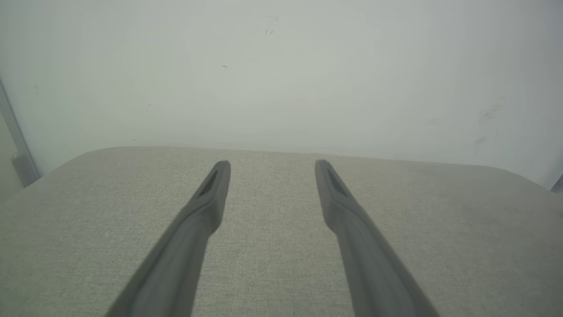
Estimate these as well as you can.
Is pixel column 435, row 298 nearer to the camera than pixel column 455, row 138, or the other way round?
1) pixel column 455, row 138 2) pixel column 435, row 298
2
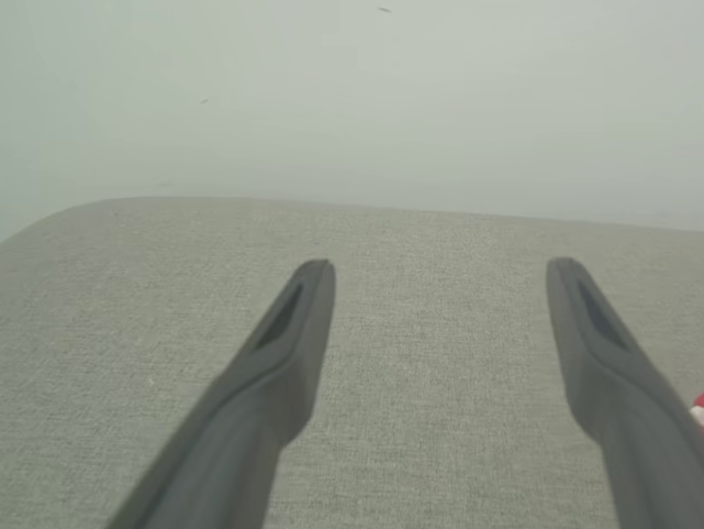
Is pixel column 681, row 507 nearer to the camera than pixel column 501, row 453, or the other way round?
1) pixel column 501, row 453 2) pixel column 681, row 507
2
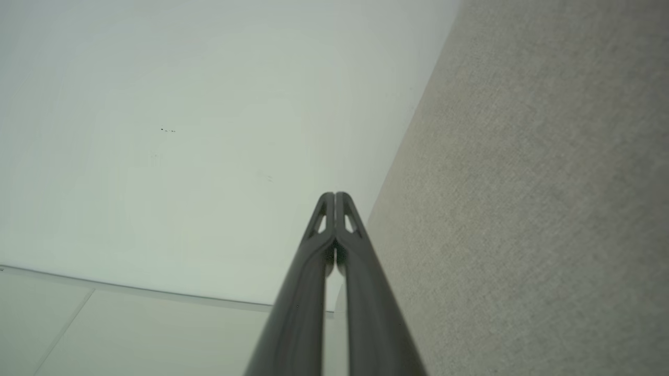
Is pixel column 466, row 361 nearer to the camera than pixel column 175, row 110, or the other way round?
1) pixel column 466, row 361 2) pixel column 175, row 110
1
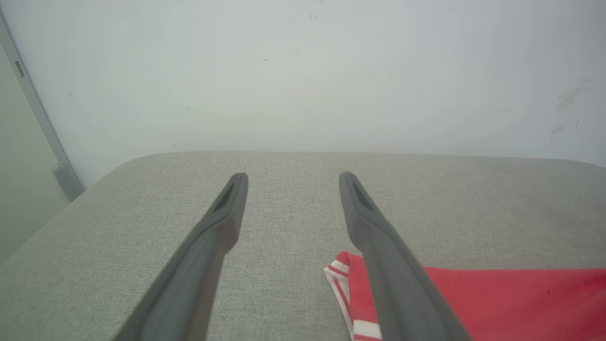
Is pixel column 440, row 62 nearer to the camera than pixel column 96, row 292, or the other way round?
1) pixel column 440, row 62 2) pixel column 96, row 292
2
